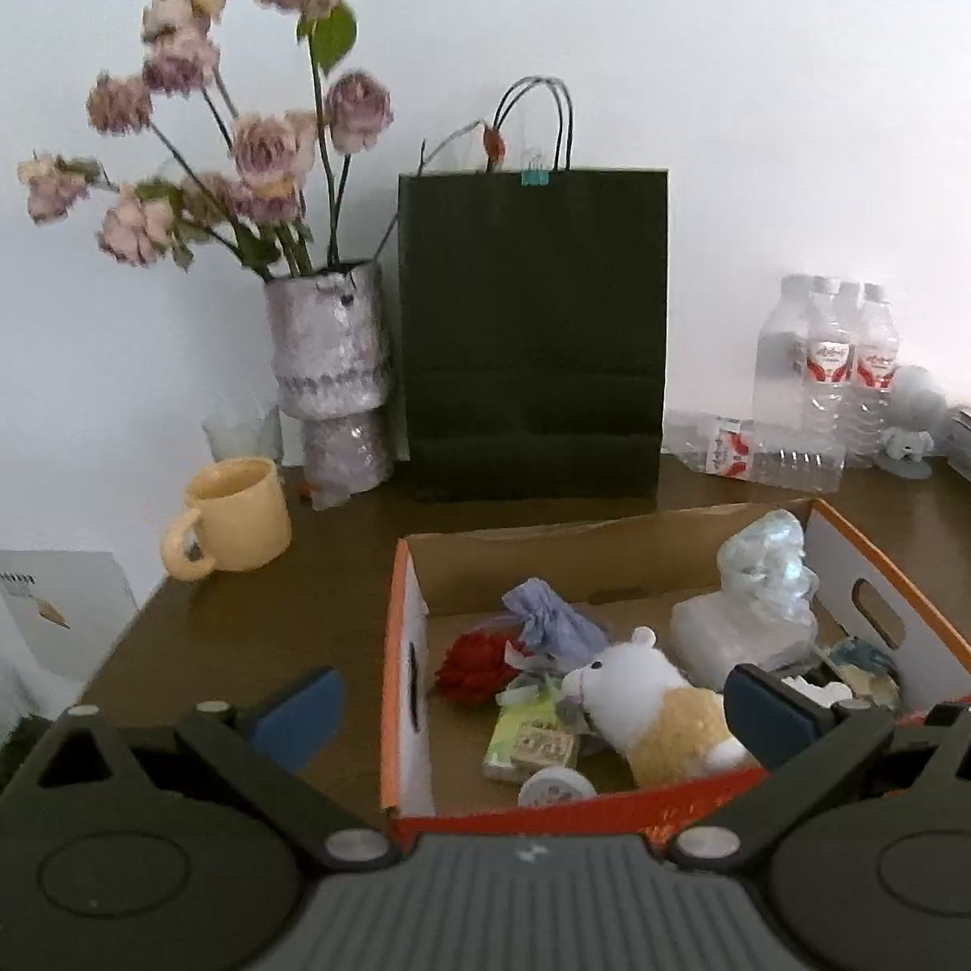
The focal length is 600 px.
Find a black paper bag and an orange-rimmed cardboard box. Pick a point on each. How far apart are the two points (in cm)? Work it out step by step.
Black paper bag: at (531, 328), depth ≈ 54.7 cm
Orange-rimmed cardboard box: at (933, 619), depth ≈ 31.6 cm
Gap across the image ≈ 35.4 cm
Depth gap = 54.7 − 31.6 = 23.1 cm
Distance = √(gap across the image² + depth gap²) = √(35.4² + 23.1²) = 42.3 cm
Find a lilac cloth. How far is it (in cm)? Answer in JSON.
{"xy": [551, 622], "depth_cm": 40.1}
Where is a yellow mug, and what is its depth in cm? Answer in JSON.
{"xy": [234, 514], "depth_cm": 48.8}
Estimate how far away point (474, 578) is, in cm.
43.8
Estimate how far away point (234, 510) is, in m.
0.49
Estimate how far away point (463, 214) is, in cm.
50.2
